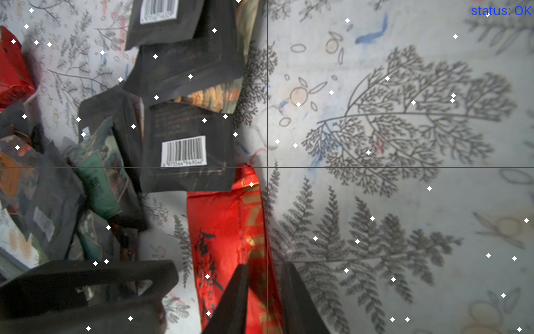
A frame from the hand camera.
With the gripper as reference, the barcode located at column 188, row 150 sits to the left.
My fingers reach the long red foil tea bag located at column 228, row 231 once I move 2 centimetres to the left, 1 centimetre up and 2 centimetres forward.
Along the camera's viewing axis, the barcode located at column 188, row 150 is 12 centimetres out.
